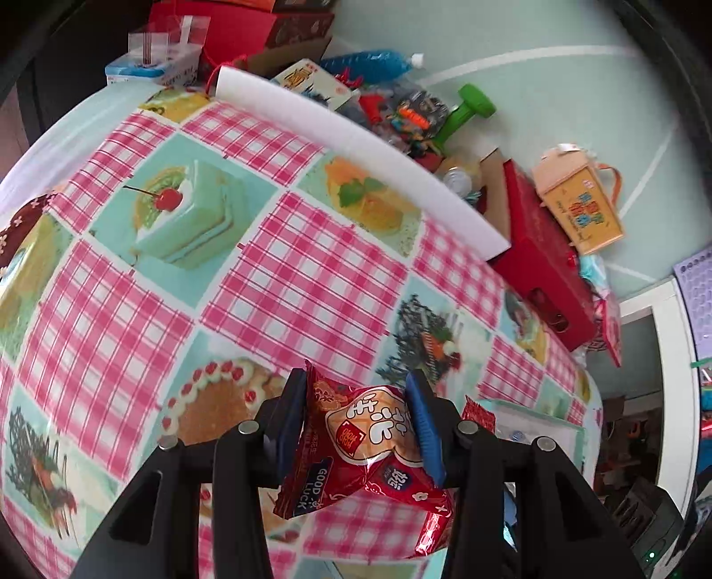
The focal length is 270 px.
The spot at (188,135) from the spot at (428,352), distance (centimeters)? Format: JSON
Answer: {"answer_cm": 28.7}
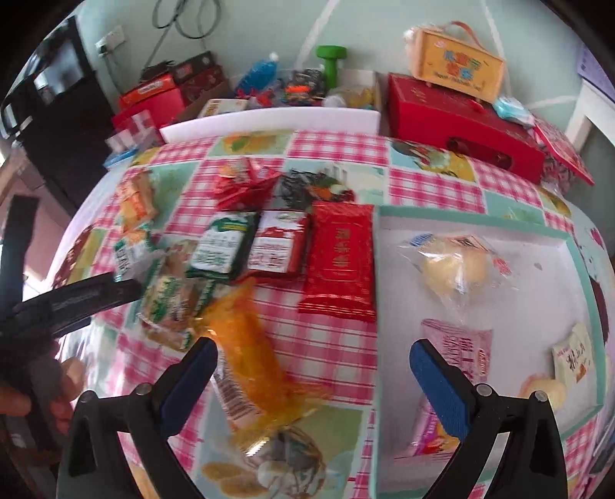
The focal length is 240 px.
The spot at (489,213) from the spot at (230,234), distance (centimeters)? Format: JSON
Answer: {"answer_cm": 28.5}
